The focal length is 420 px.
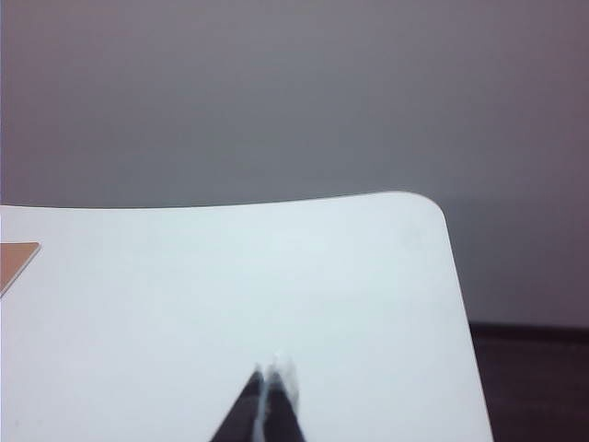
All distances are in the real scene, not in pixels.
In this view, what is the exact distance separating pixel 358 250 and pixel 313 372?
140mm

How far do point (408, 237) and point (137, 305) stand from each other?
0.272 m

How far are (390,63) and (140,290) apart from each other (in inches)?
21.05

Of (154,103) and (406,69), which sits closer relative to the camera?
(406,69)

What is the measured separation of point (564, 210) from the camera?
839 millimetres

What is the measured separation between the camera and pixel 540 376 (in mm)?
1120

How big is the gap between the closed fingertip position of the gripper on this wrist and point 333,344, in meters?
0.250

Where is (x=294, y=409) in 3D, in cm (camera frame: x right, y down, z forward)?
(-0.3, 13.4, 29.7)

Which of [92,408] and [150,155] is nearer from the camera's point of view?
[92,408]

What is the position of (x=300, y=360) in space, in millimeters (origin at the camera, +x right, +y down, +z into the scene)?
(1, 110, 328)

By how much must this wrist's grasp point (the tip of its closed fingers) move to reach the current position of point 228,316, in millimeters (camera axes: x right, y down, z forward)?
(-54, 48, 274)

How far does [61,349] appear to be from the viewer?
1.176ft

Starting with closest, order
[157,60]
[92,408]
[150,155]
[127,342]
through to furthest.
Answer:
[92,408], [127,342], [157,60], [150,155]

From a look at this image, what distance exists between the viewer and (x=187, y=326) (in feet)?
1.199

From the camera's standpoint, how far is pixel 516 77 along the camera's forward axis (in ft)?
2.257

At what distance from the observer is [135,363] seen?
341 mm

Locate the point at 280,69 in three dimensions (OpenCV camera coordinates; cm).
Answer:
(-3.4, -26.0, 72.7)

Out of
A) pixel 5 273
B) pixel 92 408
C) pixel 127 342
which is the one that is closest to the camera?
pixel 92 408

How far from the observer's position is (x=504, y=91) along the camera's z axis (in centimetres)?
70.5

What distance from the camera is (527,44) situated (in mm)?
654

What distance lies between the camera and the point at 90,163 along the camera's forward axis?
3.003 ft

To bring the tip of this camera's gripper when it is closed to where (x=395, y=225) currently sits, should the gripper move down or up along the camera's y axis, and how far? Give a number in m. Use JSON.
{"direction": "up", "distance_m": 0.031}

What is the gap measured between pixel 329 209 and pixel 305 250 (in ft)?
0.239

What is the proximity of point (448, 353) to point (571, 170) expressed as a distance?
0.636 metres

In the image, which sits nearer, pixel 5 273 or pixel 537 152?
pixel 5 273

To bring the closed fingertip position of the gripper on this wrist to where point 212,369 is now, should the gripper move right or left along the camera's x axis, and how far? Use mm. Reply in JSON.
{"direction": "left", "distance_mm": 60}

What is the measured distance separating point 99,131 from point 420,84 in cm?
63.1
